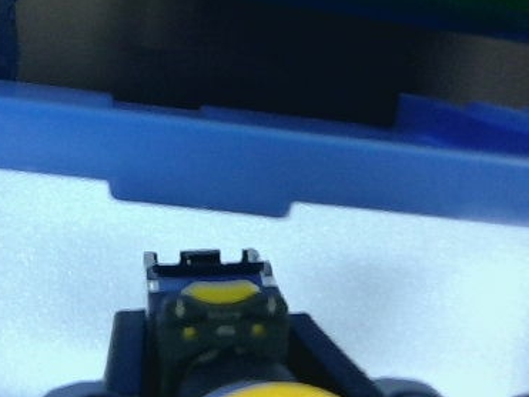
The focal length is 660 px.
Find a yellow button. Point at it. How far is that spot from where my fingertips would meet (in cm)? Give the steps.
Where the fingertips would meet: pixel (215, 350), depth ≈ 16.0 cm
Yellow button: pixel (231, 290), depth ≈ 13.9 cm
Forward = object depth − fingertip depth = 13.9 − 16.0 = -2.1 cm
Right of the fingertips ≈ 0.2 cm
Down from the fingertips ≈ -2.0 cm
Straight-line distance = √(forward² + right² + down²) = √((-2.1)² + 0.2² + (-2.0)²) = 2.9 cm
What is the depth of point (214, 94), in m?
0.242
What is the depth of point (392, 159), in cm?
10.7
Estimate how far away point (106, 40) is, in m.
0.238
